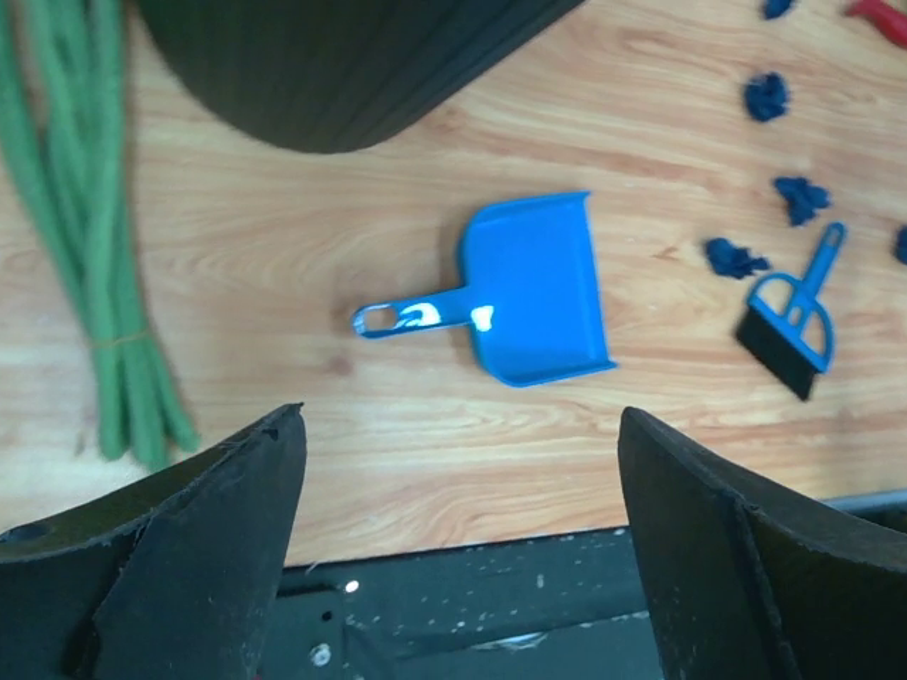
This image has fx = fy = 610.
Q: To place the blue brush at x=770, y=333 at the horizontal centre of the image, should we move it left or right?
A: Left
Q: I'm trying to figure out which is closer to the gripper's fingertips, the blue dustpan at x=527, y=303 or the blue handle at x=440, y=310. Which is it?
A: The blue handle
Q: Does 4.6 inches of forward motion overshoot the blue brush at x=770, y=333, in terms of where the gripper's fingertips end up? (Y/N)
A: N
